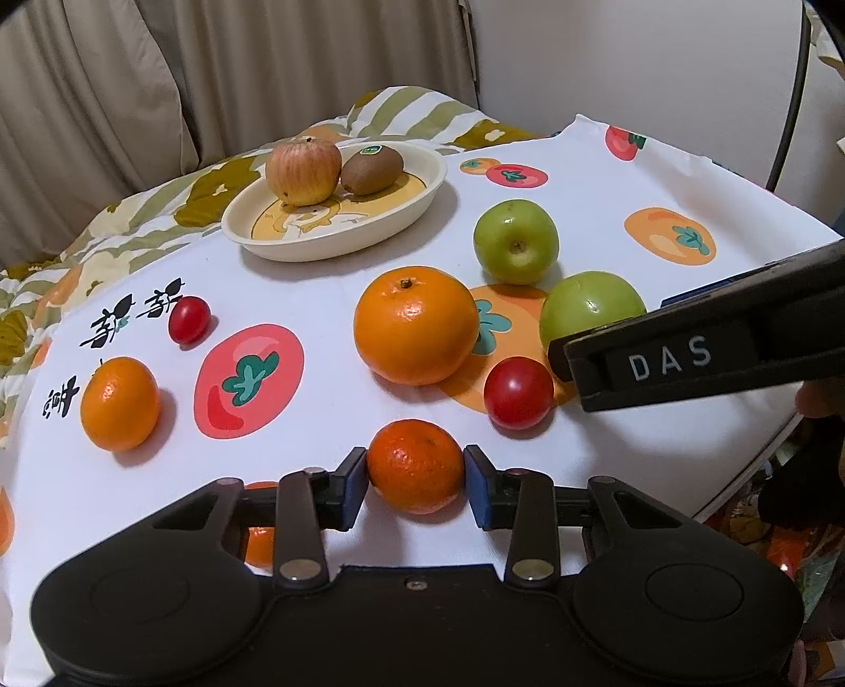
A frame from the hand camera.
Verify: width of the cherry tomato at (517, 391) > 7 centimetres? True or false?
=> false
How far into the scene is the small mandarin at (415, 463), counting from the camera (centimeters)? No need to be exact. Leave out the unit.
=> 13
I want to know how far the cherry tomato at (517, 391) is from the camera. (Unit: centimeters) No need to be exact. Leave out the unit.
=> 16
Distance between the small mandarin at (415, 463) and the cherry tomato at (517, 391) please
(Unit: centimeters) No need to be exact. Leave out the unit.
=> 6
